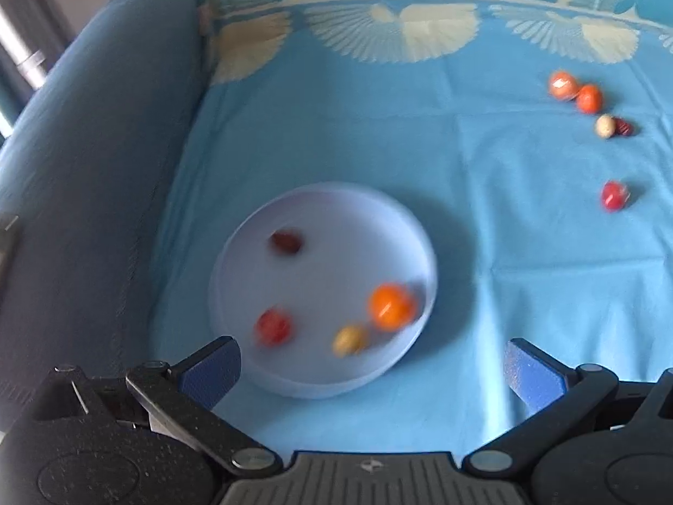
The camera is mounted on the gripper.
Width across the small orange ball seen at (391, 303), please. A rough figure will do.
=> 4 centimeters
Which is closest to the camera between the red fruit seen at (273, 327) and the white plate?
=> the red fruit
Need depth of the small orange ball seen at (391, 303) from the camera. A rough figure will do.
=> 33 centimeters
how far the small orange ball seen at (391, 303) from the red fruit seen at (273, 327)
A rough figure will do.
=> 10 centimeters
